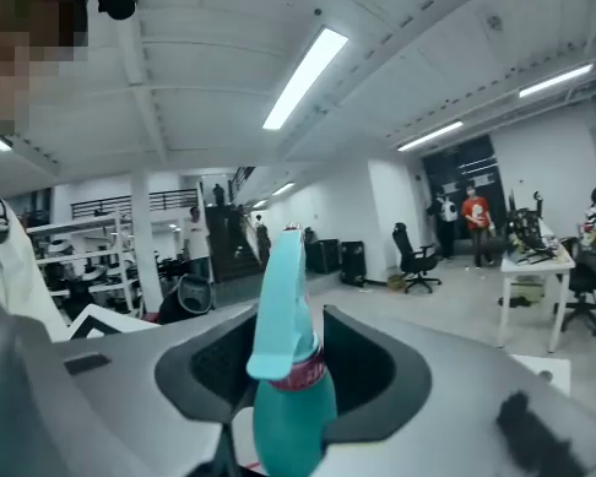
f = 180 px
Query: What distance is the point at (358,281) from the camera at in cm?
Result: 398
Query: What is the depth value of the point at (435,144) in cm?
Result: 371
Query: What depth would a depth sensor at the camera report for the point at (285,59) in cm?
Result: 132
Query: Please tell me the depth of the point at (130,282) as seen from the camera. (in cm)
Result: 218
